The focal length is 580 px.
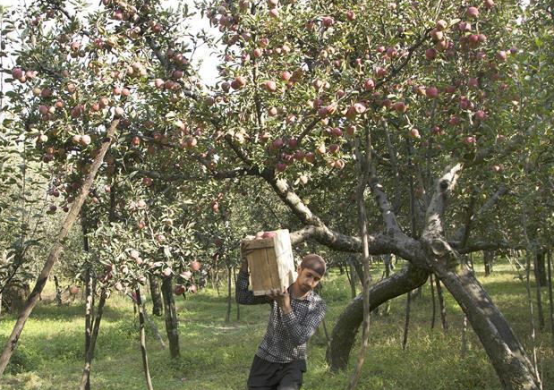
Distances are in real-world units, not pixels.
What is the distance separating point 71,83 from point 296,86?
2267 mm

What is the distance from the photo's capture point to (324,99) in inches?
233

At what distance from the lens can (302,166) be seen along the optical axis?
7.16 m

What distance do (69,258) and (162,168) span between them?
19.1m

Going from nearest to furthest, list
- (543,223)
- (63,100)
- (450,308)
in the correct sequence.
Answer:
1. (63,100)
2. (543,223)
3. (450,308)

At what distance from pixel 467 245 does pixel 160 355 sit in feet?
25.3

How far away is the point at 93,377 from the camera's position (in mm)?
11602

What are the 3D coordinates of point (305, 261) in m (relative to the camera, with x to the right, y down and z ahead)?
(0.26, 0.61, 5.28)

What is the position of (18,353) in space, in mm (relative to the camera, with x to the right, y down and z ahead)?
(-6189, 3799, 13451)

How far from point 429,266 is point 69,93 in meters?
5.16

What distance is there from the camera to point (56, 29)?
6693 millimetres

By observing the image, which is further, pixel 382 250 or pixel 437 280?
pixel 437 280

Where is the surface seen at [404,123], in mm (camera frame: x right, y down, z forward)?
(1923, -1067, 8823)

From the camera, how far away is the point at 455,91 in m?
7.87

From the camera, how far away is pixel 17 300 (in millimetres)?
24865

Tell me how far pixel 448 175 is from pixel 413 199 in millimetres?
648

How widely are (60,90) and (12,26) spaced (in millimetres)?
837

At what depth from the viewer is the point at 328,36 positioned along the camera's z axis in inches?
292

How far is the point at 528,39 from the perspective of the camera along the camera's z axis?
7.08m

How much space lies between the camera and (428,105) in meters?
8.89

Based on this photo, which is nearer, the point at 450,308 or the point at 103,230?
the point at 103,230

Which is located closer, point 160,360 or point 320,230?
point 320,230

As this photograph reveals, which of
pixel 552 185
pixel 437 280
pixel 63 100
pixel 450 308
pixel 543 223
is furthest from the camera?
pixel 450 308
